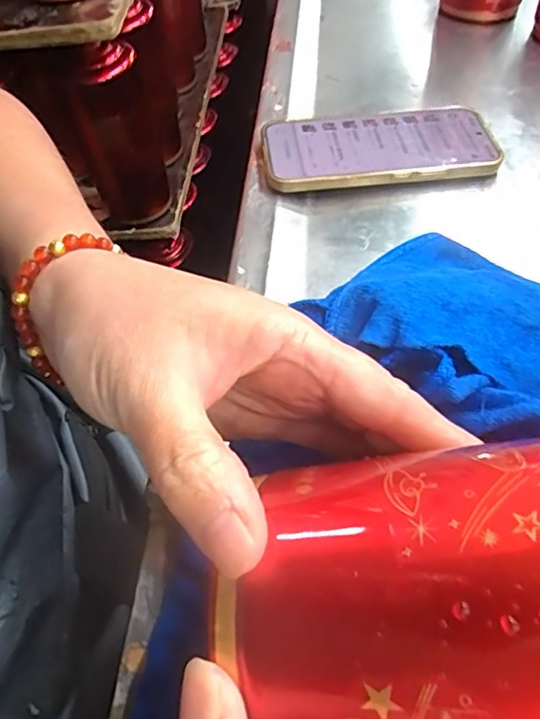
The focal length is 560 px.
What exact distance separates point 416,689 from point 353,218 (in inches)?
11.83

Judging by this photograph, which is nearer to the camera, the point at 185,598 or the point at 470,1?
the point at 185,598

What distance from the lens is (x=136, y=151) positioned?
1.892ft

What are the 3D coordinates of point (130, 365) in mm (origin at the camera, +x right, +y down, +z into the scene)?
(-40, 2, 161)

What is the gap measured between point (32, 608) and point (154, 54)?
550 mm

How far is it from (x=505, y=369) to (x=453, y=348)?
0.028 meters

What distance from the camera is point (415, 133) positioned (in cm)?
39.8

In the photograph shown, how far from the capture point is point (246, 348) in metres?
0.173

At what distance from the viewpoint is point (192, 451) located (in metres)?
0.142

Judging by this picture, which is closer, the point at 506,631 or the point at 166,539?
the point at 506,631

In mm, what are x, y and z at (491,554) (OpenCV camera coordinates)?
(46, 41, 117)

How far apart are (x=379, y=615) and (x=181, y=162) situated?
0.677m

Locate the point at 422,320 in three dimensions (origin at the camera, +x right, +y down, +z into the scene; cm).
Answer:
(6.8, -1.7, 24.9)

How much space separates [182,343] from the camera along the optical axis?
16.7cm

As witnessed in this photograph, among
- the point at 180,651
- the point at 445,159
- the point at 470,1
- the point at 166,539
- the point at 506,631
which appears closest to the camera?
the point at 506,631

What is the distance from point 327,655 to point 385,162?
325 millimetres

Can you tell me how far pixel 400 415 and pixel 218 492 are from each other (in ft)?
0.218

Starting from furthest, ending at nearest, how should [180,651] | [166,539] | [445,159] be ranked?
[445,159], [166,539], [180,651]

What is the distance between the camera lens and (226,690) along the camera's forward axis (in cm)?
12.6

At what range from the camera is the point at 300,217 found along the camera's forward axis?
36.6 cm

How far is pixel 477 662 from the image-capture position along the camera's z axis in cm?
11.1

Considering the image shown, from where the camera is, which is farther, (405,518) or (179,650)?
(179,650)

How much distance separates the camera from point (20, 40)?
0.462 meters
